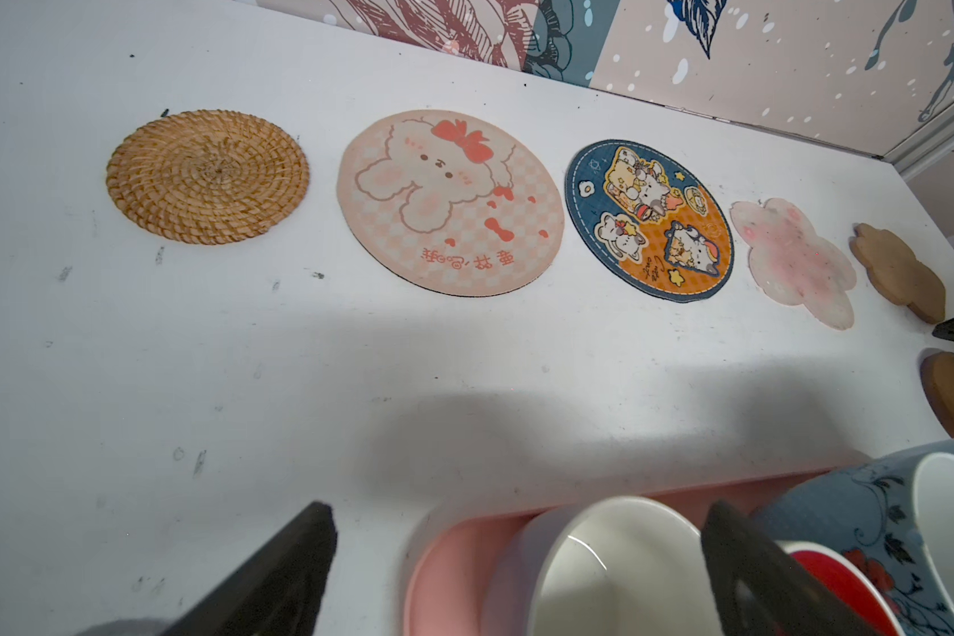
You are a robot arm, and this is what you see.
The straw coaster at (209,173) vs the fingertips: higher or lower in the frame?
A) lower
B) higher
B
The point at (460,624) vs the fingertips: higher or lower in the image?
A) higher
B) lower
B
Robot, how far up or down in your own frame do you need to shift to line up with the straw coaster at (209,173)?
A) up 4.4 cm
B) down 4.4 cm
A
